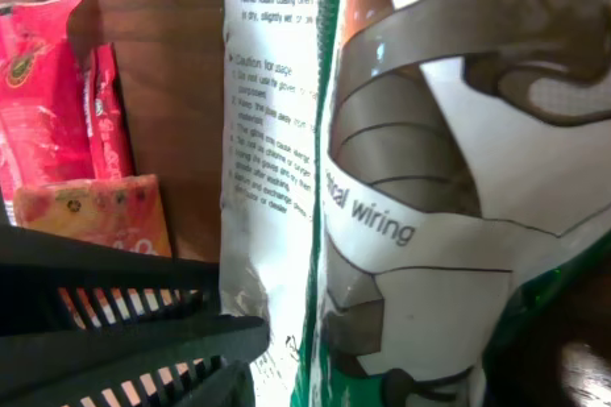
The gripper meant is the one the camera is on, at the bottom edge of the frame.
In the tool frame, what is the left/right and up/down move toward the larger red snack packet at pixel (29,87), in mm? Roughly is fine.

153 millimetres left; 51 millimetres up

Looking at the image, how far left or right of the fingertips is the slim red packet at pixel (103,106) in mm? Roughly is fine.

115 millimetres left

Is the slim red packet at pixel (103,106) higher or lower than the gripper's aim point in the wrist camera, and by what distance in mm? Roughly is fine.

44 millimetres up

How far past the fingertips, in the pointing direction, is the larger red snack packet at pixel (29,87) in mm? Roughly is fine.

approx. 141 millimetres

